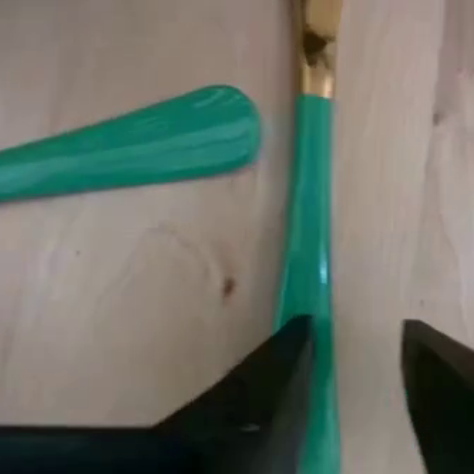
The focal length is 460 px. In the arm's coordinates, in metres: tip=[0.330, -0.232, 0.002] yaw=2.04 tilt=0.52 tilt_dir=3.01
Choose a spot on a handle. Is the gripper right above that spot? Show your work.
Handle: at (309, 285)
Where the gripper would land: (341, 341)
Gap right in the picture ~ -0.009 m
Gap up in the picture ~ 0.013 m
Picture right, in the arm's axes = (cos(yaw), sin(yaw)) = (cos(2.04), sin(2.04)) = (-0.452, 0.892)
Picture up, in the arm's axes = (-sin(yaw), cos(yaw)) = (-0.892, -0.452)
Move = gap right * picture right + gap up * picture up = -0.009 * (-0.452, 0.892) + 0.013 * (-0.892, -0.452) = (-0.008, -0.014) m
New position = tip + move = (0.330, -0.232) + (-0.008, -0.014) = (0.322, -0.246) m
Length of the move = sqrt((-0.008)**2 + (-0.014)**2) = 0.016 m
Lined up (within 0.02 m)? 0.016 < 0.02, so yes
